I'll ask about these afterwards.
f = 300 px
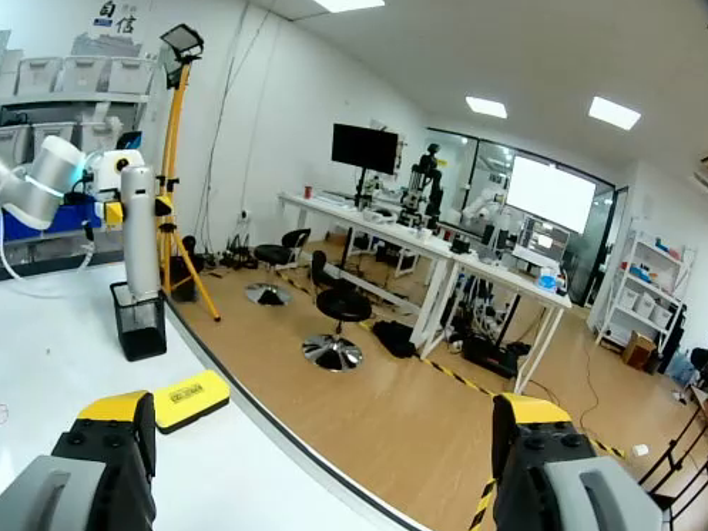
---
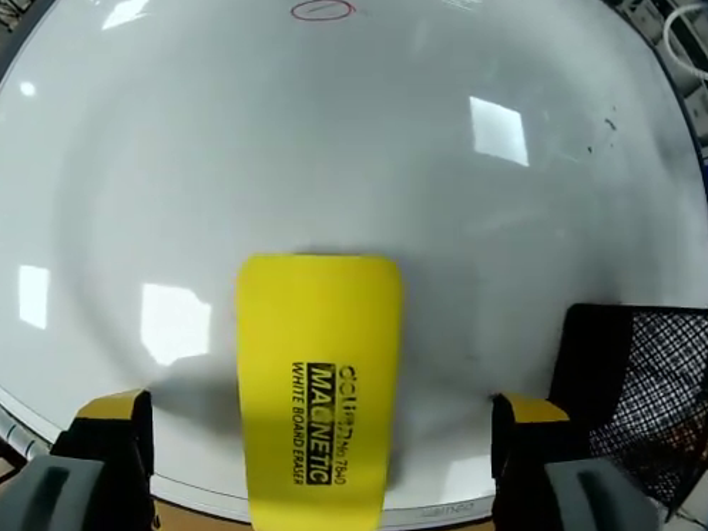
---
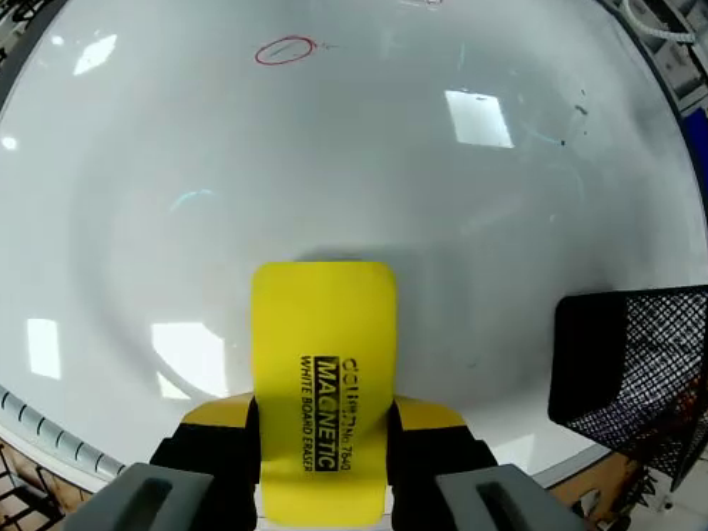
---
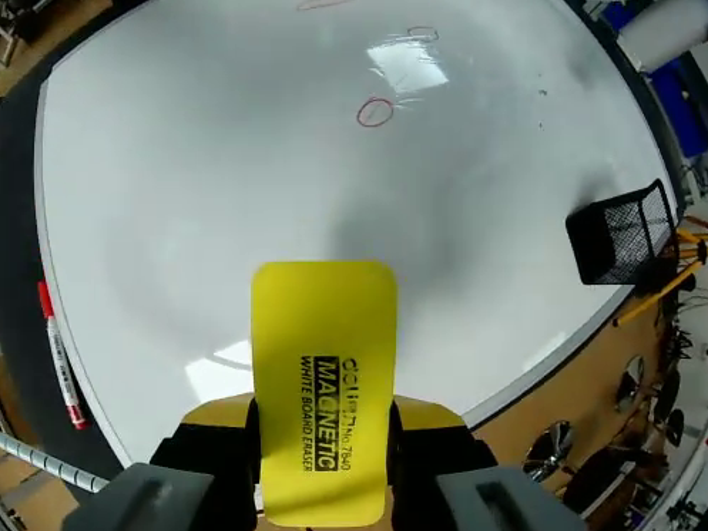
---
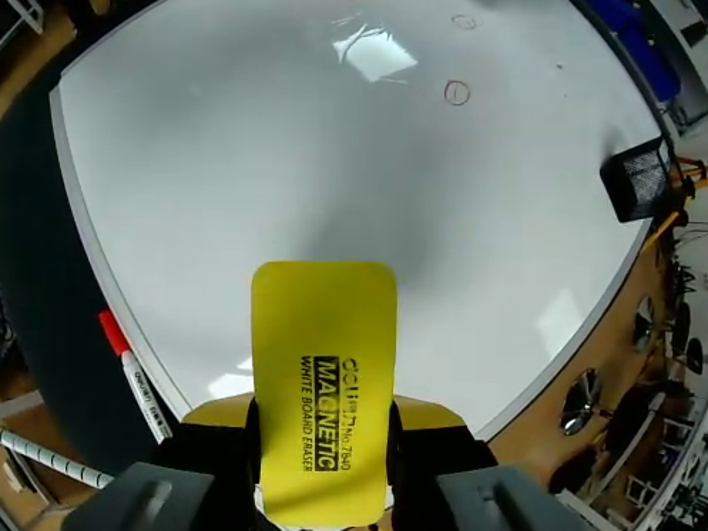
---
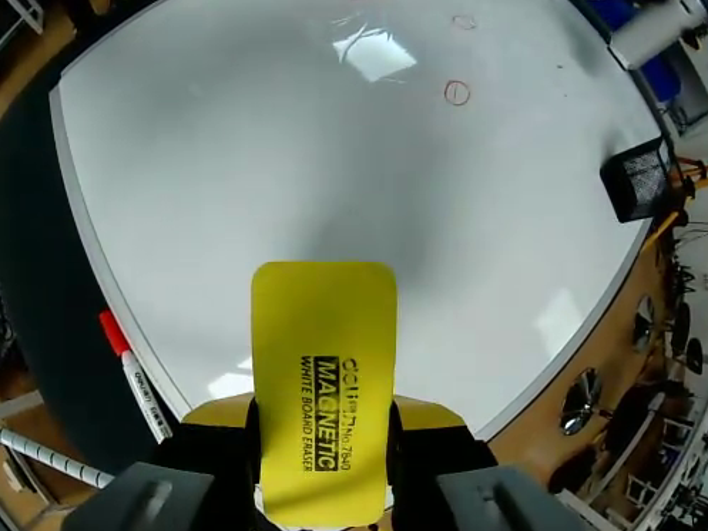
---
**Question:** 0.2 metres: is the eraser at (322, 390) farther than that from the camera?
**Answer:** No

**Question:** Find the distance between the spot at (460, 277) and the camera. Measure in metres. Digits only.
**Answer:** 0.22

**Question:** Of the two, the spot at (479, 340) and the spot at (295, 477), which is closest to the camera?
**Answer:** spot at (295, 477)

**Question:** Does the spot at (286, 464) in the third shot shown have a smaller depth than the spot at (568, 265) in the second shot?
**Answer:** Yes

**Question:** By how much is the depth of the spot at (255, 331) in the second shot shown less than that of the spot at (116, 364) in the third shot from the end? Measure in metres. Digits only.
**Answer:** 0.10

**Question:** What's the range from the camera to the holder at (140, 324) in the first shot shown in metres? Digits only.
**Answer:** 0.34

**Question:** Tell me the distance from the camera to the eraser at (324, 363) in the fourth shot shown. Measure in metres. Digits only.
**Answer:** 0.10

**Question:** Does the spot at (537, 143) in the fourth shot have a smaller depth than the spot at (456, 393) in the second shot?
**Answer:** No

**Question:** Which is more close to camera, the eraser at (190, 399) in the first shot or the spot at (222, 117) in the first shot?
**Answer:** eraser at (190, 399) in the first shot

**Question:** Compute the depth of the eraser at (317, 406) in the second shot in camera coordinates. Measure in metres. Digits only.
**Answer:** 0.08

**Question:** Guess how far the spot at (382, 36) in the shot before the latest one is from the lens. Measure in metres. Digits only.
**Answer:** 0.23

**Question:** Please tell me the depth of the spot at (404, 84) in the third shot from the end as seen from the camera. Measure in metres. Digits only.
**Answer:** 0.23

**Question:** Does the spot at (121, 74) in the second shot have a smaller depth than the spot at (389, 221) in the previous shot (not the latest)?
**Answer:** Yes

